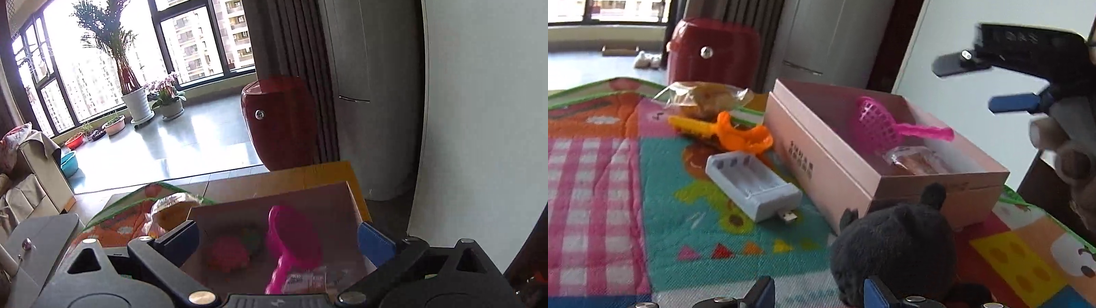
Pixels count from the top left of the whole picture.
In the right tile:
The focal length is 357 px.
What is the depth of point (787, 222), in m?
0.279
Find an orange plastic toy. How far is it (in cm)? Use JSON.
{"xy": [732, 134], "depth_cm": 33.2}
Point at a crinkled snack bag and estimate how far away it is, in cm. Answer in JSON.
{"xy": [706, 95], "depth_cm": 36.3}
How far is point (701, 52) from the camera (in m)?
0.781
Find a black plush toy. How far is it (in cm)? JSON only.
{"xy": [893, 248], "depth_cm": 19.3}
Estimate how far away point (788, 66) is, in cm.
106.0
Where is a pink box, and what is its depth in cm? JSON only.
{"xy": [841, 168], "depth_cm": 27.5}
